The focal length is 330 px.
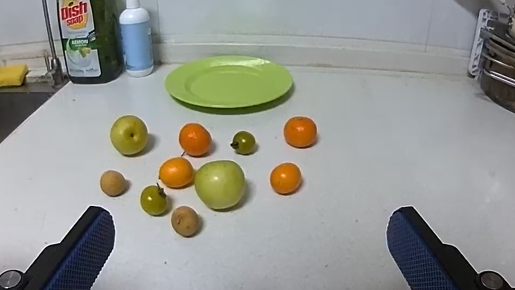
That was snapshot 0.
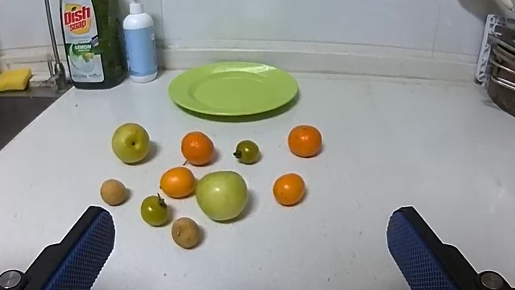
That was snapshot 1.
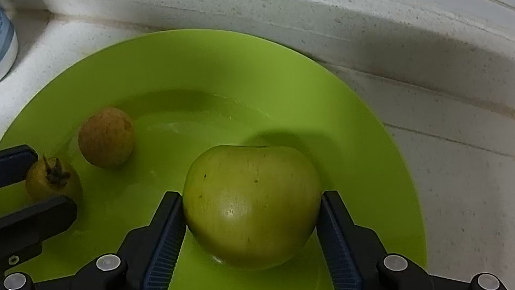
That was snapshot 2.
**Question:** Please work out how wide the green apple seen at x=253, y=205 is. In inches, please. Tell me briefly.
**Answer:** Around 1.8 inches across.

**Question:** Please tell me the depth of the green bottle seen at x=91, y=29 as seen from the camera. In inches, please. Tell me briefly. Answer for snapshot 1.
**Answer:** Depth: 21.4 inches.

